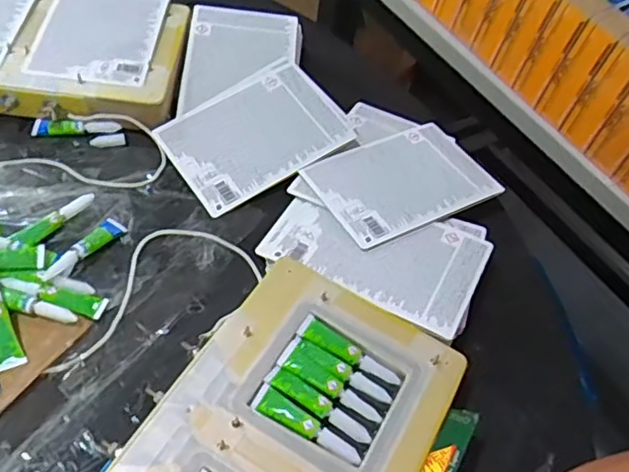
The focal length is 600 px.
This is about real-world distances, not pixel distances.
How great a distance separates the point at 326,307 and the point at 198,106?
0.267 meters

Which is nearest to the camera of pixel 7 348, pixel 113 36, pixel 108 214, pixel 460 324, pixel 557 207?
pixel 7 348

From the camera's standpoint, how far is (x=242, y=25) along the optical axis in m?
0.653

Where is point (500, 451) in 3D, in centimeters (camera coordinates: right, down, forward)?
(14.2, 16.4, 45.5)

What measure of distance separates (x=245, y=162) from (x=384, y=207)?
13.9 cm

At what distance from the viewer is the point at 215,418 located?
15.59 inches

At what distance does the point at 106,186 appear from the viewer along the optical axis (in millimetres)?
546

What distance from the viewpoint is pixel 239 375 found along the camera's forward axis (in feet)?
1.370

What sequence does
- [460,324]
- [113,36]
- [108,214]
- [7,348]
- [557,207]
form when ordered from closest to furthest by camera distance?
[7,348] → [460,324] → [108,214] → [113,36] → [557,207]

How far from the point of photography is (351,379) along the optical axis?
0.431m

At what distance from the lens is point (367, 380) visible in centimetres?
43.2

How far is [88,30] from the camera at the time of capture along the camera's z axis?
2.004ft

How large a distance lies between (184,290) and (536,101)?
1.455ft

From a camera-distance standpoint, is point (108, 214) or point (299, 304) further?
point (108, 214)

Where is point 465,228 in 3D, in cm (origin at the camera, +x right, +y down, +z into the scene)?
(13.6, -0.7, 54.1)

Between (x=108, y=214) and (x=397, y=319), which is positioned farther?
(x=108, y=214)

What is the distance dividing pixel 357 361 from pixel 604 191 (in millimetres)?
355

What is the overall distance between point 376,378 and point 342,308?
0.195 feet

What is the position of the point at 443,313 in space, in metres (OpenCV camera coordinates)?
(0.102, 0.062, 0.474)

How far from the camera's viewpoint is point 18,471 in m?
0.396

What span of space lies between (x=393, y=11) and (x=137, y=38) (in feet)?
1.181

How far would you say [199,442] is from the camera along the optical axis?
38.5 cm
